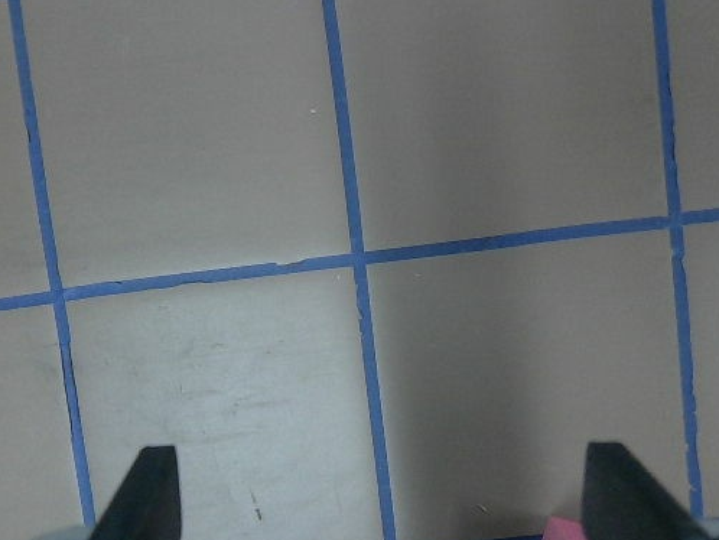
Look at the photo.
Relative to the camera, the surface at [247, 132] sits at a depth of 0.509 m.
The vector from the surface at [20, 348] to the surface at [631, 194] has a length of 0.482 m.
The range from the camera to the surface at [461, 107] is 0.509 m.
